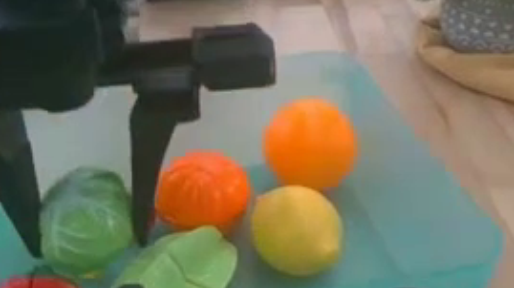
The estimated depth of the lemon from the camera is 0.294 m.
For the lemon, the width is 0.044 m.
